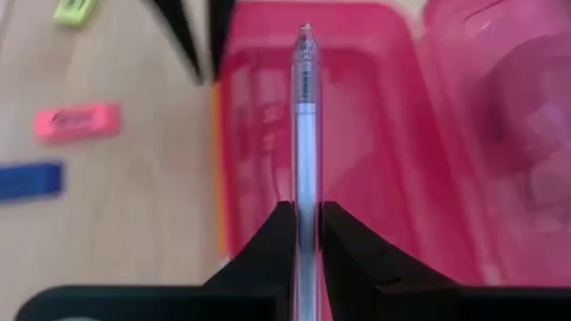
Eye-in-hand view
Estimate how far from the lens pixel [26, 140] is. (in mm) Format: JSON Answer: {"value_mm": 209}
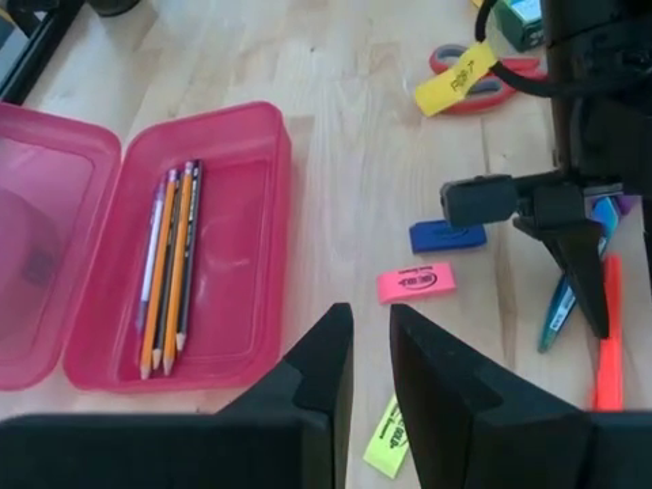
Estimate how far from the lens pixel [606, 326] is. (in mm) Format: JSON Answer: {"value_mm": 243}
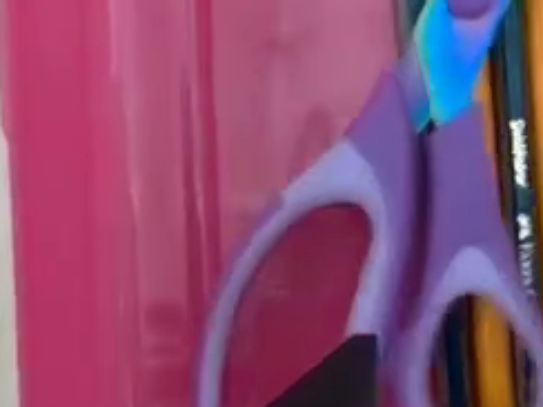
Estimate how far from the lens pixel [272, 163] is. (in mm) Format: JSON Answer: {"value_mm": 164}
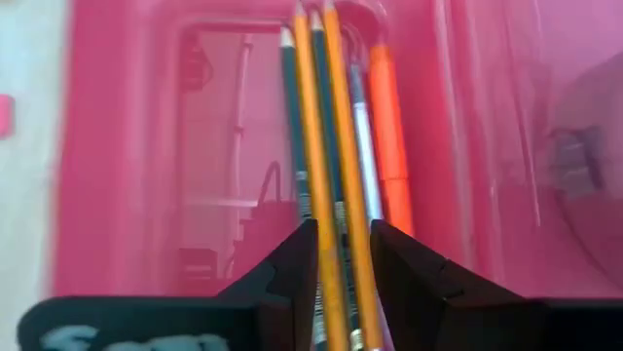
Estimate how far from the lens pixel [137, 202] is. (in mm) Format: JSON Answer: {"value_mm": 151}
